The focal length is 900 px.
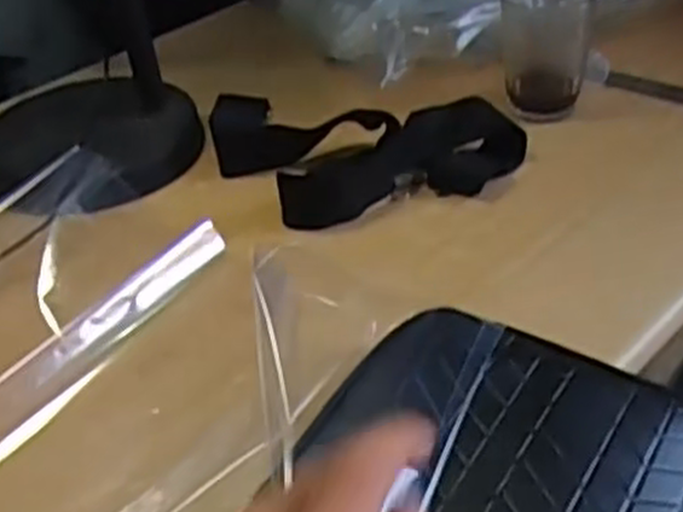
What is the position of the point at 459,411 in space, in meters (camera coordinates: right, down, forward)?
(0.055, 0.072, 0.419)

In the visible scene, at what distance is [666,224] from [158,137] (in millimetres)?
361

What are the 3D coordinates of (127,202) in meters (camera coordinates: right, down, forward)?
(-0.146, -0.037, 0.623)

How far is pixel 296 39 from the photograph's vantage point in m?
0.84

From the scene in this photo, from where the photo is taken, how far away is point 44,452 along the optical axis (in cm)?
46.6

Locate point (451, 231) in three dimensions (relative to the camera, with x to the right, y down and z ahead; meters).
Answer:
(0.072, -0.016, 0.591)

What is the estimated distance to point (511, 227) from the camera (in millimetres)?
585

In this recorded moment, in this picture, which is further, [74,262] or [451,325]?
[74,262]

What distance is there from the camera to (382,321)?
51.6cm

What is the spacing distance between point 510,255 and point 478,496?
21.6 centimetres

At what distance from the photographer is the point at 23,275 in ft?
1.86

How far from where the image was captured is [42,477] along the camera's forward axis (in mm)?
453

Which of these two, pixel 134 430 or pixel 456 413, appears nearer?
pixel 456 413

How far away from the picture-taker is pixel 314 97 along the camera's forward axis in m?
0.74

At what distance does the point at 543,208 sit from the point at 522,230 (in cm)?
2.6

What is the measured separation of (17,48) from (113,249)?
3.175 feet

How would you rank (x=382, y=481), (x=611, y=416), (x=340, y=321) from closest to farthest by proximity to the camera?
(x=382, y=481)
(x=611, y=416)
(x=340, y=321)

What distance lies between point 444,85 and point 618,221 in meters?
0.21

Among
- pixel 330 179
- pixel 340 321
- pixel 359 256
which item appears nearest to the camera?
pixel 340 321

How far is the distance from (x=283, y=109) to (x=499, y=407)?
38.6cm

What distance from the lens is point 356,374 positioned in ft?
1.46

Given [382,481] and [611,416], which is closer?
[382,481]

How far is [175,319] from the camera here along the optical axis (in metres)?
0.54
